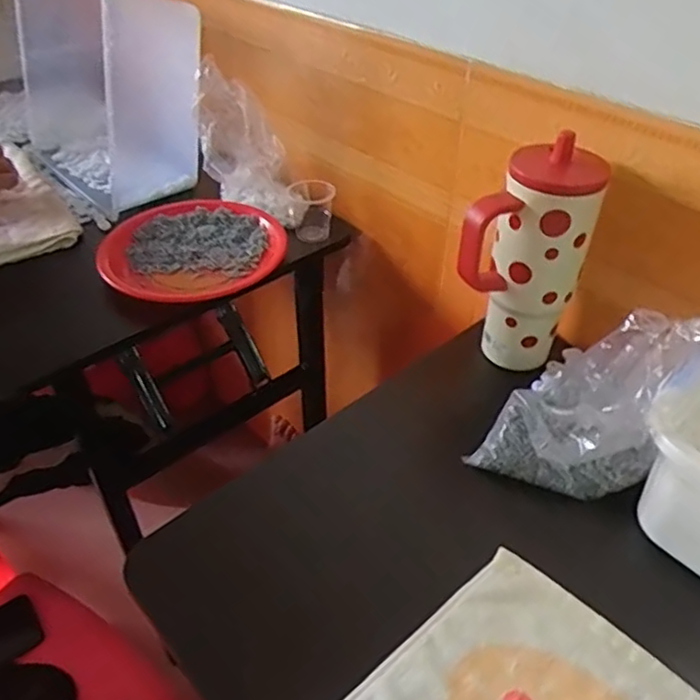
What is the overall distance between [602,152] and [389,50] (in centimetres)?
28.7

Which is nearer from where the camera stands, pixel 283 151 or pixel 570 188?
pixel 570 188

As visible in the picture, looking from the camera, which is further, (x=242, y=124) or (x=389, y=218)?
(x=242, y=124)

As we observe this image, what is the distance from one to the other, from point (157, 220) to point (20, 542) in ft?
2.838

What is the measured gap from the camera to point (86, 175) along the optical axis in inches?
41.18

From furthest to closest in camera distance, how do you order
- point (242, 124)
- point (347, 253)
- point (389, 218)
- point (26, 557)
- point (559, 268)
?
point (347, 253) > point (26, 557) > point (242, 124) > point (389, 218) > point (559, 268)

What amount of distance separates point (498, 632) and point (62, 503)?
3.870 feet

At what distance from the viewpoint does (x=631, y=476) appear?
526 millimetres

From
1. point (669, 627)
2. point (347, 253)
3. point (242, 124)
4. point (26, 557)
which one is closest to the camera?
point (669, 627)

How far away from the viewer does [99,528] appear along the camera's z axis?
4.531ft

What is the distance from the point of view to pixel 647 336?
19.51 inches

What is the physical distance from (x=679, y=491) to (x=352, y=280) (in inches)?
60.04

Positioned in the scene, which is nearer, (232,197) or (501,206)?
(501,206)

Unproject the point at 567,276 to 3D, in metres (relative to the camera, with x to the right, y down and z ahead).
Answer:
(0.202, -0.069, 0.584)

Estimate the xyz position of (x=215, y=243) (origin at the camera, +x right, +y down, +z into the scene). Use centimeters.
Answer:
(-18.5, -14.6, 86.6)

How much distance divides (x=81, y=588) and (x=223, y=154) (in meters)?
0.994

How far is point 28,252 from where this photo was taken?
0.854 meters

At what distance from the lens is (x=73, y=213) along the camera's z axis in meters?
0.920

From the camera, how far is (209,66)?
852mm

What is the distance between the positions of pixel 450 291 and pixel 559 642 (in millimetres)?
524

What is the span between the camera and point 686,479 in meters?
0.444

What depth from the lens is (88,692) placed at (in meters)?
0.887

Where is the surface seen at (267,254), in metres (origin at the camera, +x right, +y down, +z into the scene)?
(-0.107, -0.124, 0.820)
